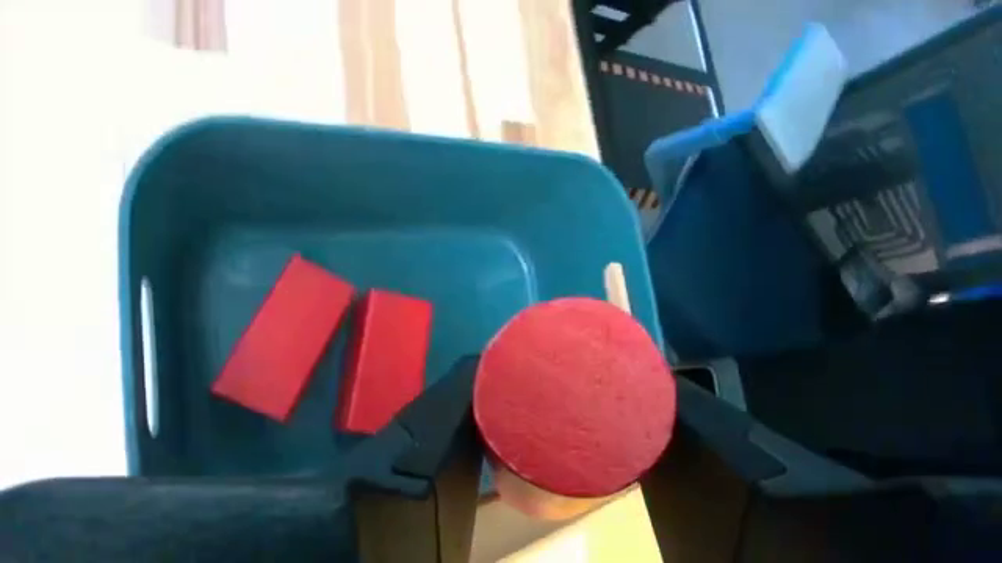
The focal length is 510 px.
Q: Which one is less deep in the scene, the teal tray or the red round block?
A: the red round block
